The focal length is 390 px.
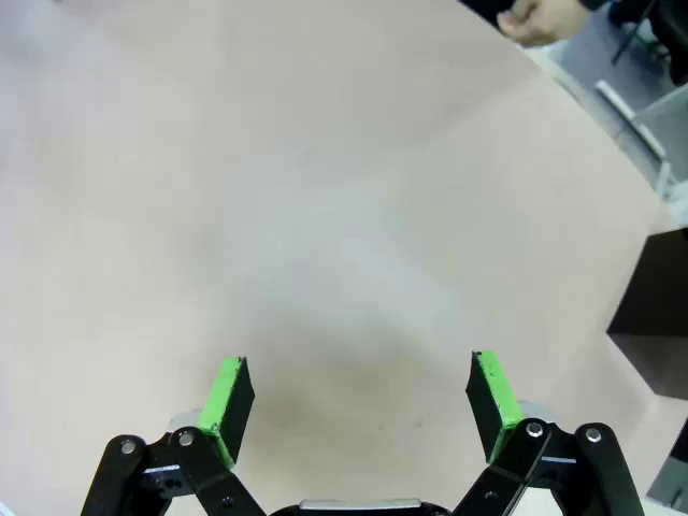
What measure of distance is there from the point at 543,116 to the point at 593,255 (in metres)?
0.124

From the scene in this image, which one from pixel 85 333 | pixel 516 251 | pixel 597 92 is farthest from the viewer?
pixel 597 92

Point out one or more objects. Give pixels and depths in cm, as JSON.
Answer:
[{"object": "black box", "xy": [658, 305], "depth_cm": 23.2}]

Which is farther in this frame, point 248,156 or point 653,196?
point 653,196

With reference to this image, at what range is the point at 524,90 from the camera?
28.7 centimetres

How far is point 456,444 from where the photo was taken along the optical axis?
250 mm

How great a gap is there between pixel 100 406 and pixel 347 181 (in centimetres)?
23.2

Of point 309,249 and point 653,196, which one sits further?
point 653,196

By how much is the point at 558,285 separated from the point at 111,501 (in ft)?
0.996

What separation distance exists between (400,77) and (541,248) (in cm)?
16.8

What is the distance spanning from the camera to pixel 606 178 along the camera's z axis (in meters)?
0.291

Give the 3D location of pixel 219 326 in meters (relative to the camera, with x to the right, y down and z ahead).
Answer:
(-0.079, 0.038, 0.237)

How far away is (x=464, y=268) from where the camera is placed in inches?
10.33

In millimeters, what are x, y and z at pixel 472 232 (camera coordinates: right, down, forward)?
(90, -24, 266)

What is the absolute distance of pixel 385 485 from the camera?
24.1cm

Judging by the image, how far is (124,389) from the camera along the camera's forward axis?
0.224 m

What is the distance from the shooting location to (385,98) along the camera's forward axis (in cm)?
26.7

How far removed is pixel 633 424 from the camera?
0.274m
